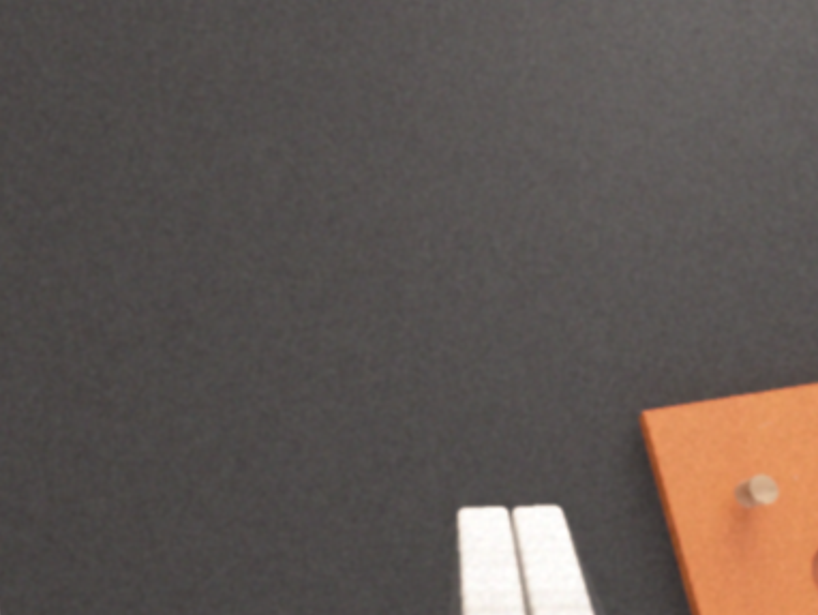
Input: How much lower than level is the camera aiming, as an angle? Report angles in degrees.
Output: 66
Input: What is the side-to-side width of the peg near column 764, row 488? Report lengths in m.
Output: 0.009
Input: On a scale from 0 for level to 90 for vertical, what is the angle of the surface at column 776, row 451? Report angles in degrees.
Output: 0
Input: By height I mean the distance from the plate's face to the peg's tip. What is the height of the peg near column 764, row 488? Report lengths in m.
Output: 0.019
